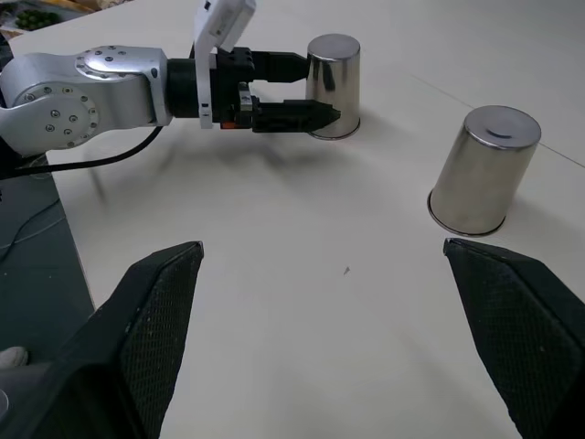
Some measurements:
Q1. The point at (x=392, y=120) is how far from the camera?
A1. Roughly 36.0 centimetres.

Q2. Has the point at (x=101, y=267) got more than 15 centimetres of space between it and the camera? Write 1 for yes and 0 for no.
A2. 1

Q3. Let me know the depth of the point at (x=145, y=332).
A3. Roughly 6.4 centimetres.

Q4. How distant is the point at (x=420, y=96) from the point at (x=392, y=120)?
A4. Roughly 5.2 centimetres.

